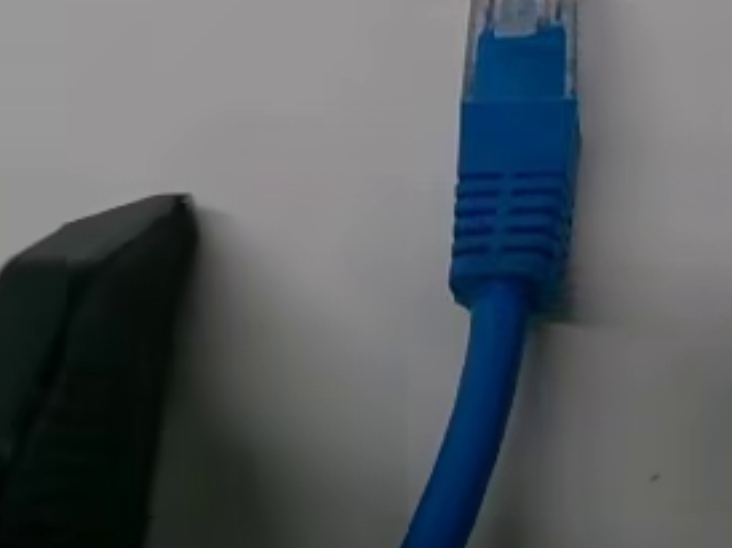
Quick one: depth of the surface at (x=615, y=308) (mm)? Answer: 101 mm.
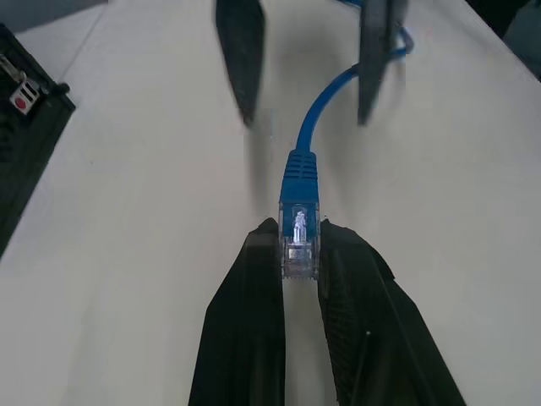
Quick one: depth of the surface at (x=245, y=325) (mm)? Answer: 62 mm.
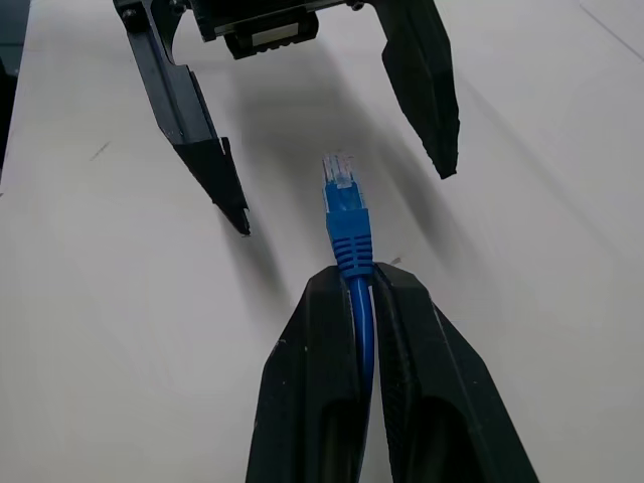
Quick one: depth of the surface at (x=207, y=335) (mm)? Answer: 152 mm.
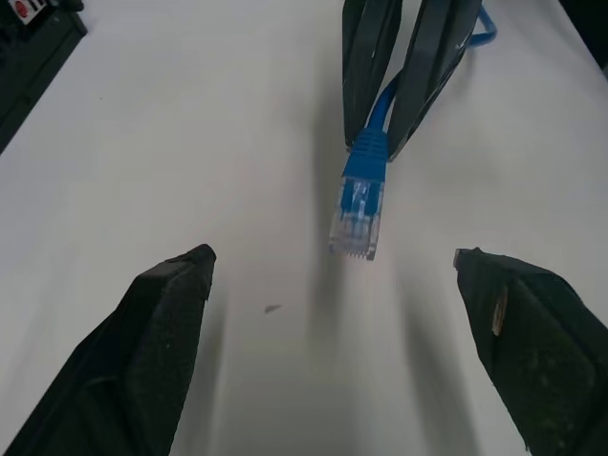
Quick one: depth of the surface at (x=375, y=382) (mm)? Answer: 127 mm.
